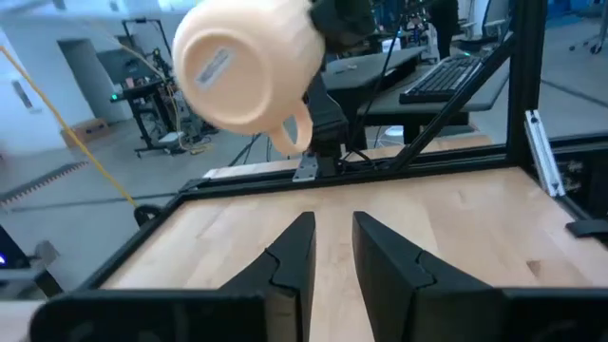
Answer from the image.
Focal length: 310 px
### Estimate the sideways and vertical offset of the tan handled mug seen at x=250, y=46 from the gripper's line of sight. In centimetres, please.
4.6 left, then 6.5 up

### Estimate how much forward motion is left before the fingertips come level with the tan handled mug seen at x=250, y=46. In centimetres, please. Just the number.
11.1

